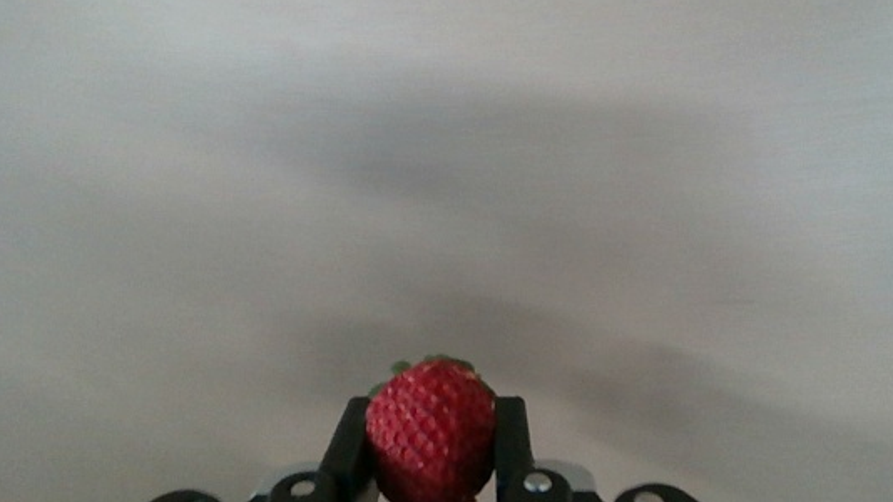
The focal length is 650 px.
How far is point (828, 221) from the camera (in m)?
0.192
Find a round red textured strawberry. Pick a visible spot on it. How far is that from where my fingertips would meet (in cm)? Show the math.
Where the fingertips would meet: pixel (436, 432), depth ≈ 16.4 cm
Round red textured strawberry: pixel (432, 419), depth ≈ 13.2 cm
Ahead = object depth − fingertip depth = 13.2 − 16.4 = -3.2 cm
Right of the fingertips ≈ 0.1 cm
Down from the fingertips ≈ -1.4 cm
Total distance = √(ahead² + right² + down²) = √((-3.2)² + 0.1² + (-1.4)²) = 3.5 cm
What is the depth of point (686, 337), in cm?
20.9
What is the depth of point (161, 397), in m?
0.281
